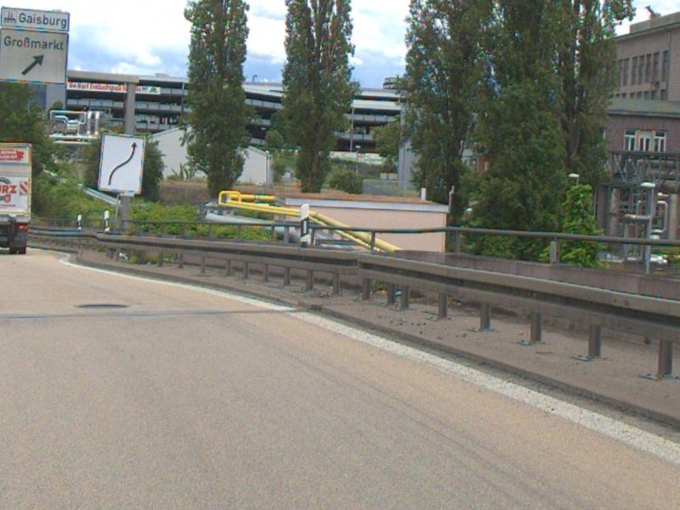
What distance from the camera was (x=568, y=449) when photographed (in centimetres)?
837

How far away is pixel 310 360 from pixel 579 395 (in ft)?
10.1

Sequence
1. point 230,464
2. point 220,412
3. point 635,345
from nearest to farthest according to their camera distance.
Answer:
point 230,464 < point 220,412 < point 635,345

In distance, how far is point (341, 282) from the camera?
23.6m

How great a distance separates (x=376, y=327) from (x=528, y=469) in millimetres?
8290

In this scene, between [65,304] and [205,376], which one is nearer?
[205,376]

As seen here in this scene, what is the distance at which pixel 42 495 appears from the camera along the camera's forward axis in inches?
277

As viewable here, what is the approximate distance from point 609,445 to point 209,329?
26.3 ft

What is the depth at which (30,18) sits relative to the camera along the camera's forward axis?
175 feet

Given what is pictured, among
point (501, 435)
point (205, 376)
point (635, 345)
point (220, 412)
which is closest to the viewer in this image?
point (501, 435)

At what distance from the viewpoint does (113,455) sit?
321 inches

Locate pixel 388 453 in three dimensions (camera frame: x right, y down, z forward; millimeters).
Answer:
(288, 1132, 8321)

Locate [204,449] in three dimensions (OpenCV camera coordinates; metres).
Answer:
(-0.83, 1.13, 8.44)

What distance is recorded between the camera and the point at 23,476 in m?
7.55

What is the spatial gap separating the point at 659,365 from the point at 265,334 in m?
4.77

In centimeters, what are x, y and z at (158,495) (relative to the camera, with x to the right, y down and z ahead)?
(-94, 118, 711)

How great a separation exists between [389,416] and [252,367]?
2891 mm

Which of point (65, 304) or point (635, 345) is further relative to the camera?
point (65, 304)

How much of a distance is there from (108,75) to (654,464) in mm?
48586

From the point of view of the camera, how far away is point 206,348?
46.0ft

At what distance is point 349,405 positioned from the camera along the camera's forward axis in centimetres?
1018

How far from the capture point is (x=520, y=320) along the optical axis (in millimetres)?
16261

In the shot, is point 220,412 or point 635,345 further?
point 635,345
